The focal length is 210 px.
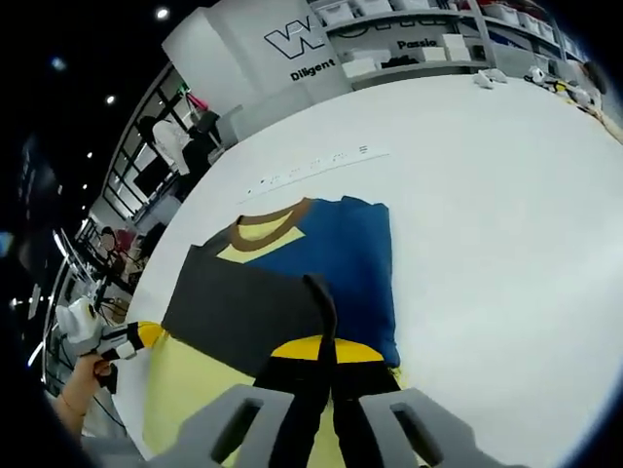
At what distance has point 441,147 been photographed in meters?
0.24

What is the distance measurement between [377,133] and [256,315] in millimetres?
354

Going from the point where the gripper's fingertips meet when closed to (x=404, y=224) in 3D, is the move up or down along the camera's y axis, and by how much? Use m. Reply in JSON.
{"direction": "up", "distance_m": 0.074}

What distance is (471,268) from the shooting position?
5.22 inches

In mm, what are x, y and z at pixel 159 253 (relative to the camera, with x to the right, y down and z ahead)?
(-513, 28, 489)

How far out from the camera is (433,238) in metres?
0.17

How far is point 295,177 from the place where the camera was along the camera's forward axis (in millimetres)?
340

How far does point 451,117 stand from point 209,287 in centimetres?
50.2

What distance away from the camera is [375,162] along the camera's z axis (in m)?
0.27

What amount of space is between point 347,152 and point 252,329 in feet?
0.98

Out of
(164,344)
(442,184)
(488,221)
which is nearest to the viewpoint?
(488,221)

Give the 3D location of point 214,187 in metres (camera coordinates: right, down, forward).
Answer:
(-0.339, -0.175, 0.558)

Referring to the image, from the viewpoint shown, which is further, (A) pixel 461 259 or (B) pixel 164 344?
(B) pixel 164 344

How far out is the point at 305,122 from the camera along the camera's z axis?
58.3 centimetres

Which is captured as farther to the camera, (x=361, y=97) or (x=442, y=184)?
(x=361, y=97)

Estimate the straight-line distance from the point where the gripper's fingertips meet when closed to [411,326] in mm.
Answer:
52

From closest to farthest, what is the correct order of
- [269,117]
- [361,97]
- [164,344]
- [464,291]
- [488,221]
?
[464,291]
[488,221]
[164,344]
[361,97]
[269,117]

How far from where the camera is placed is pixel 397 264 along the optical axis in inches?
6.55

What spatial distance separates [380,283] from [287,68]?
257.2 cm

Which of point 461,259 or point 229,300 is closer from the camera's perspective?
point 461,259

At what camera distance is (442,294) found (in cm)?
13.3

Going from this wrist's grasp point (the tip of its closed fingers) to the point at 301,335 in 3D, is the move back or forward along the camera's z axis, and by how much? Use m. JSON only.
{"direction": "forward", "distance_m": 0.025}

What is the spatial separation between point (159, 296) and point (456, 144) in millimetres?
612

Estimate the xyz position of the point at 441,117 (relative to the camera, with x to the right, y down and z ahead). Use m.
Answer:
(0.227, -0.244, 0.292)

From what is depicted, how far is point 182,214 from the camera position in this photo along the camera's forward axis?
0.58 meters

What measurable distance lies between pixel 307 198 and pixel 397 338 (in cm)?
21.1

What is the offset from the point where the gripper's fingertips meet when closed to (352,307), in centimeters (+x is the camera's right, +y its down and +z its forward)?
(1.1, -0.7, 2.2)
